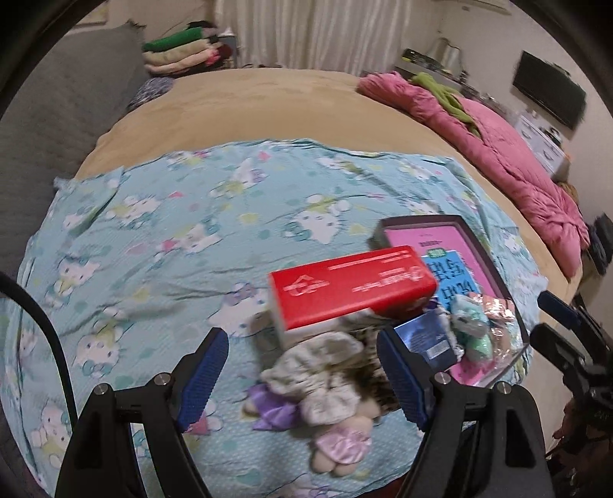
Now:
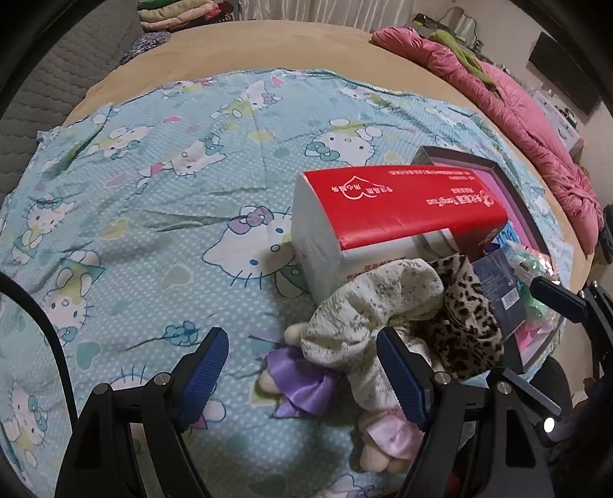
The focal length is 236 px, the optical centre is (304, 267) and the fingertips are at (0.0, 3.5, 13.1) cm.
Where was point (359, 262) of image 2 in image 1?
[301, 335]
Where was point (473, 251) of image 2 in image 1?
[403, 315]
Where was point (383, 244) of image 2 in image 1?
[315, 324]
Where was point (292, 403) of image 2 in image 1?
[266, 419]
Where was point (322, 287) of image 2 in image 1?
[284, 347]
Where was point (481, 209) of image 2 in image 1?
[405, 286]
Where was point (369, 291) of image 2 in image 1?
[305, 352]
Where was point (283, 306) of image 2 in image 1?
[262, 356]
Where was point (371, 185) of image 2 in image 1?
[313, 281]
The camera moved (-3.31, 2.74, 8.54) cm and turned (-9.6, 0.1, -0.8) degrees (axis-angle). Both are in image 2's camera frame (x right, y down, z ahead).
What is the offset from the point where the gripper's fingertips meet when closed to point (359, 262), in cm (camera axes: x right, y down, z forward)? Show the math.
Same point in image 1: (301, 335)
Lens distortion: small
Corrected for the turn = (301, 335) rotated by (9.6, -0.1, 0.8) degrees = (300, 294)
Disparity in x = 300 − 359 = -59 px
Pixels from centre = 300 − 304 = -4 px
Depth = (focal length × move right − pixels from centre × move ahead) ÷ disparity = (236 × (-3.31) − (-4) × 8.54) ÷ (-59) = (-781.16 − (-34.16)) ÷ (-59) = -747 ÷ (-59) = 12.7 cm
Right of the camera = (x − centre x) × depth ÷ focal length = (359 − 304) × 12.7 ÷ 236 = 3.0 cm
Down from the camera = (y − centre y) × depth ÷ focal length = (262 − 267) × 12.7 ÷ 236 = -0.3 cm
From the fingertips = (right, down, depth) − fingertips = (3.0, -0.3, 12.7) − (0.0, 3.5, 13.1) = (3.0, -3.8, -0.4) cm
Between the fingers? no
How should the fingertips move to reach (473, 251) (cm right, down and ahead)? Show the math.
Same point in image 1: (403, 315)
Lens distortion: too large to triangulate
Estimated depth ≈ 16.0 cm
Right of the camera ≈ 14.1 cm
Down from the camera ≈ -1.4 cm
From the fingertips = (right, down, depth) − fingertips = (14.1, -1.4, 16.0) − (0.0, 3.5, 13.1) = (14.1, -4.9, 2.9) cm
Between the fingers? no
